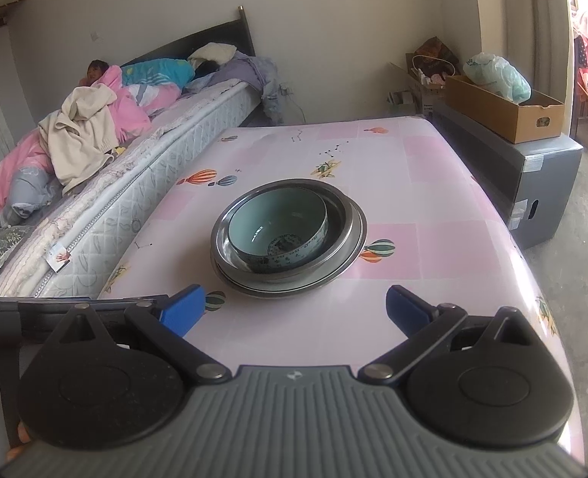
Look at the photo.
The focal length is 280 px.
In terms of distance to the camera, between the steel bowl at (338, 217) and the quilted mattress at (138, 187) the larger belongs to the quilted mattress.
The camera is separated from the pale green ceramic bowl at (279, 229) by 37 centimetres.
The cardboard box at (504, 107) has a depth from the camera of 59 centimetres.
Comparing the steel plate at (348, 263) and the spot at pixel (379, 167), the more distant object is the spot at pixel (379, 167).
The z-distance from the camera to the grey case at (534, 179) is 60 centimetres.
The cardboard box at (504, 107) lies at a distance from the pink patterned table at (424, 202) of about 55 centimetres.
